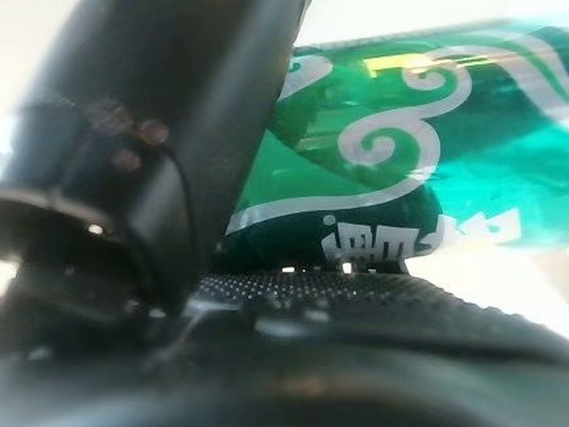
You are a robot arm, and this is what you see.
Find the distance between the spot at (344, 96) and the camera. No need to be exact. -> Approximately 8cm.
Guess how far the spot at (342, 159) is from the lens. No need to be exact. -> Approximately 8cm.
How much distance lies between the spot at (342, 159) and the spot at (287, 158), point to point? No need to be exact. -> Approximately 1cm.
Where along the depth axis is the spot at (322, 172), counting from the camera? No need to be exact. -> Approximately 8cm.
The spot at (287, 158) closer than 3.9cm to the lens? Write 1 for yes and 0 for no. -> 0
